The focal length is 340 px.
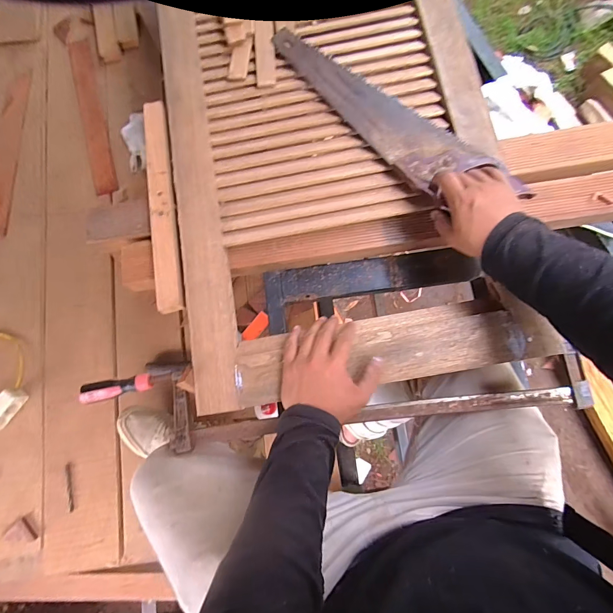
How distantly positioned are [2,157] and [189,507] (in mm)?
1268

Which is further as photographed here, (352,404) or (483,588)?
(352,404)

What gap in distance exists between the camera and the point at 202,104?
555mm

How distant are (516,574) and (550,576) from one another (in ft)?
0.099

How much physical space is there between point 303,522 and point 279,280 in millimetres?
354

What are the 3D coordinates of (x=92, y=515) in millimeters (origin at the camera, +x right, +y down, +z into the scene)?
(-544, 531, 852)

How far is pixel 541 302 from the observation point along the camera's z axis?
0.384 meters

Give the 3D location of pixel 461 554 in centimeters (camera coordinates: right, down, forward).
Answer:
(14.0, 22.3, 30.2)

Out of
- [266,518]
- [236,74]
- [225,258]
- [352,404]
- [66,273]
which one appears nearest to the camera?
[266,518]

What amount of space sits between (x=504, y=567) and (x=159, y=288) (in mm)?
507

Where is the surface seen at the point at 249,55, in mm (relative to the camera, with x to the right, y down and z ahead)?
(-97, -424, 565)

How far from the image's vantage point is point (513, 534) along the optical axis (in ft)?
1.055

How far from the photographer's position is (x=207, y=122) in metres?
0.550

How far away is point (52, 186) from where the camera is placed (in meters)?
1.028

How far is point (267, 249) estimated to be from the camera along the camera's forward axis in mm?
539

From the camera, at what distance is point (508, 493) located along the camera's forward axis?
39.7 centimetres

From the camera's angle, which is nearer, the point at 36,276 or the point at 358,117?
the point at 358,117

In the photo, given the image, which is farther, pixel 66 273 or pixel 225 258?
pixel 66 273

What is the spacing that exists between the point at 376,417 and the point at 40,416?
92.0 cm

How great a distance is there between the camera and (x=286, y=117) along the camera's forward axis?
1.808ft

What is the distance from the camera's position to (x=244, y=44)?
565 millimetres

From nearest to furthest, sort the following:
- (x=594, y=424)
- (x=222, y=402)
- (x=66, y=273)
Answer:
1. (x=222, y=402)
2. (x=66, y=273)
3. (x=594, y=424)

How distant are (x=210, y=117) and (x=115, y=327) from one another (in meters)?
0.663
